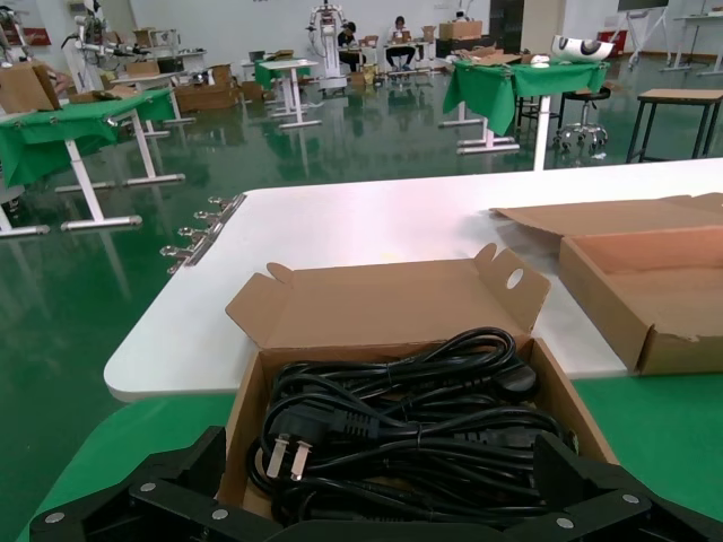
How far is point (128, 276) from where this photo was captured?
2296mm

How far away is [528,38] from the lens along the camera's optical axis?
19.677ft

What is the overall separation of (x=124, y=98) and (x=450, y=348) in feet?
11.290

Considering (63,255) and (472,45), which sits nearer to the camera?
(63,255)

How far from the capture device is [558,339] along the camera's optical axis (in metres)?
0.421

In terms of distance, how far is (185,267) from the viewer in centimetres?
62.6

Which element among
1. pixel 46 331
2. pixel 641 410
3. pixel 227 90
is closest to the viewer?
pixel 641 410

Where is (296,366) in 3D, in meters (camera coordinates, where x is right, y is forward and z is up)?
(-0.052, 0.370, -0.082)

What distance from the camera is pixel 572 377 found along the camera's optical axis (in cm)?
37.9

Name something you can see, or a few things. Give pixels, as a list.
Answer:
- cables (418,424)

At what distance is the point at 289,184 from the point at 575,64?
2.020 m

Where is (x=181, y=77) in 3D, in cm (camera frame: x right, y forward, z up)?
(-241.4, 599.2, 260.7)

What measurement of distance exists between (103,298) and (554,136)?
3.713m

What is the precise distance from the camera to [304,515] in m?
0.266

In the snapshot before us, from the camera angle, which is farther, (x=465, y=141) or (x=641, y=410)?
(x=465, y=141)

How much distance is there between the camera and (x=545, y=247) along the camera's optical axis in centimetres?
58.0

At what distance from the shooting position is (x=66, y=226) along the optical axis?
114.22 inches

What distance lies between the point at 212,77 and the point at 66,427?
571.3 centimetres
